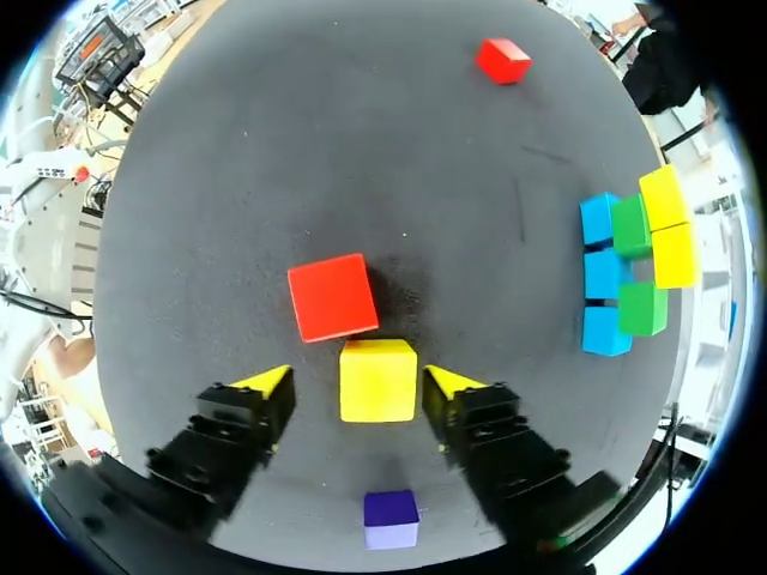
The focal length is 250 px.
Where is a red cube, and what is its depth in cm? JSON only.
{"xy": [333, 296], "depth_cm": 9.3}
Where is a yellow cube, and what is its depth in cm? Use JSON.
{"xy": [378, 380], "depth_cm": 9.0}
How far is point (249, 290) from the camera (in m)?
0.12
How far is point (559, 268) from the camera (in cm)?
12.4
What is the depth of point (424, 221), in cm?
12.6
